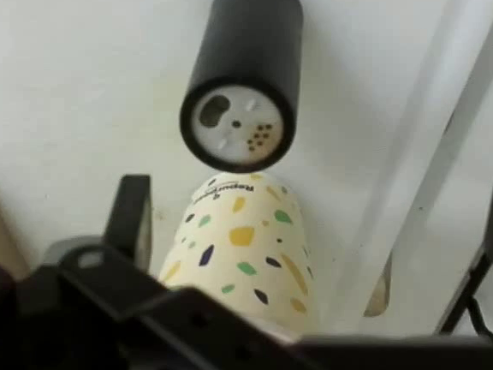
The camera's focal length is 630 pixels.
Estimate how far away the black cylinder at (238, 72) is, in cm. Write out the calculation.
Actual size ≈ 3.5 cm
Edges: (194, 69), (298, 77)
Size in the image = sqrt((298 - 194)^2 + (77 - 69)^2) = 104 px
Distance from the camera = focal length * actual size / size in the image = 630 * 3.5 / 104 = 21.2 cm
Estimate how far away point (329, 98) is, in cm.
29.4
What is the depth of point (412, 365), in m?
0.091
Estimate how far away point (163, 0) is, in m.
0.279
